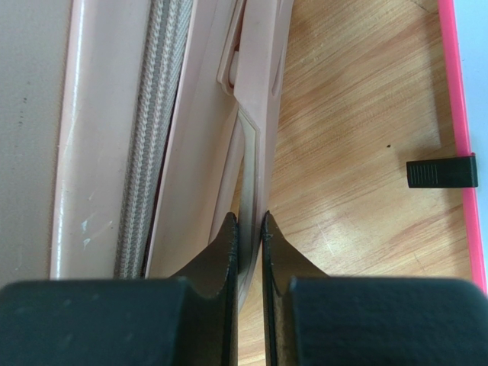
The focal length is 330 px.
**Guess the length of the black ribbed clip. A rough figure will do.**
Roughly 3 cm.

